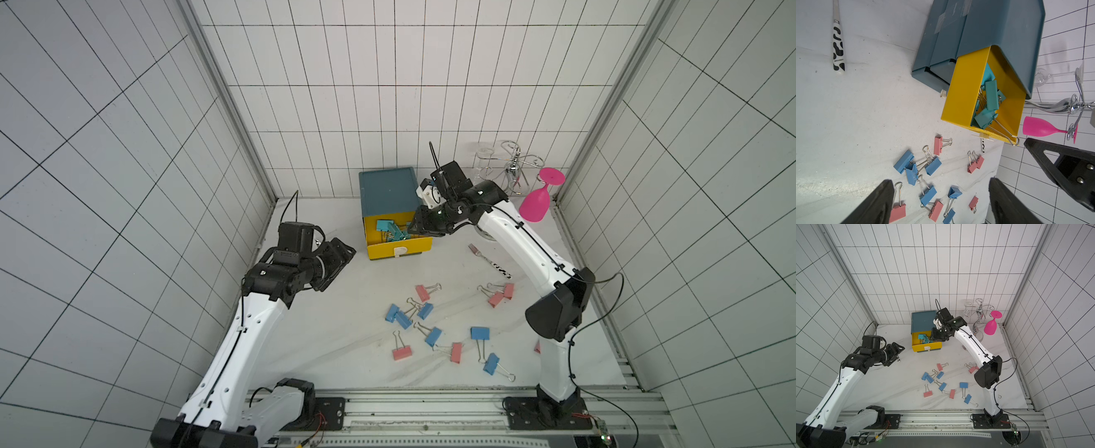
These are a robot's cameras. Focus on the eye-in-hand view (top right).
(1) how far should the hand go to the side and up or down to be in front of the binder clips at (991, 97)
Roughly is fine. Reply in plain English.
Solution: Shift it 91 mm to the right and 14 mm up.
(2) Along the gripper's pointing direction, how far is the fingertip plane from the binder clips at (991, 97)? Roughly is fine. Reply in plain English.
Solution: 138 mm.
